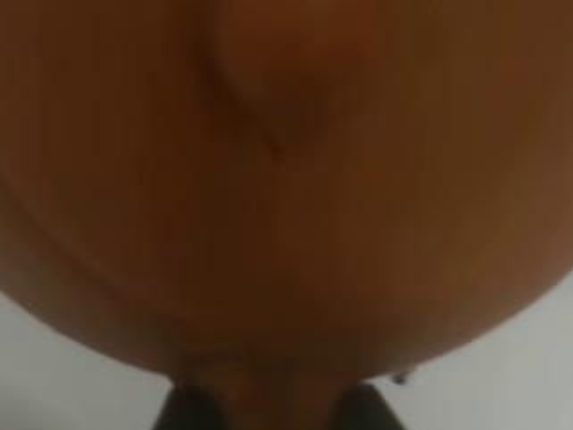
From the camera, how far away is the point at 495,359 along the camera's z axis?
0.207m

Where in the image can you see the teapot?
[279,36]

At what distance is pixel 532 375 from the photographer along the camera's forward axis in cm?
20.8

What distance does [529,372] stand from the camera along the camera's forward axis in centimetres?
20.8

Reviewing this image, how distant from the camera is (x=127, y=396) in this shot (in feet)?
0.708

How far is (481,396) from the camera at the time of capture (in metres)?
0.211
